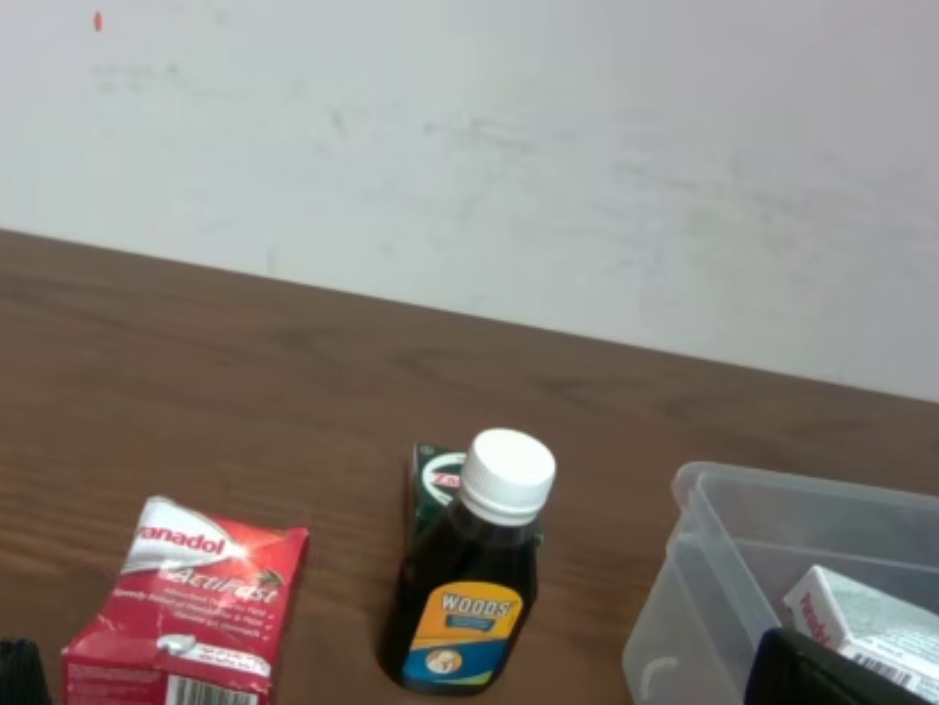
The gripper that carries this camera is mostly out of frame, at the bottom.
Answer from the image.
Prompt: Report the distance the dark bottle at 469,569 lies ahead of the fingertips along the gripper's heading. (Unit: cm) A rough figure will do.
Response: Roughly 14 centimeters.

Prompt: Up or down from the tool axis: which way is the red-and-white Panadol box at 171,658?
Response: It's down in the gripper's frame.

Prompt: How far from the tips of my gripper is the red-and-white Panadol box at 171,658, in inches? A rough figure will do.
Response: About 7 inches.

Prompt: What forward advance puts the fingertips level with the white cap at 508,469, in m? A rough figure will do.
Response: 0.14 meters or so.

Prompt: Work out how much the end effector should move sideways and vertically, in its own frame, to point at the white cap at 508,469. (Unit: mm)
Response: The alignment correction needed for the white cap at 508,469 in the gripper's own frame is 43 millimeters to the right and 53 millimeters down.

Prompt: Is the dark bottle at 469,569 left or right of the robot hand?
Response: Should be right.

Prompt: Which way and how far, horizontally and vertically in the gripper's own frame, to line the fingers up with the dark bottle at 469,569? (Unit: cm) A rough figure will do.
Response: Shift 3 centimeters to the right and 9 centimeters down.

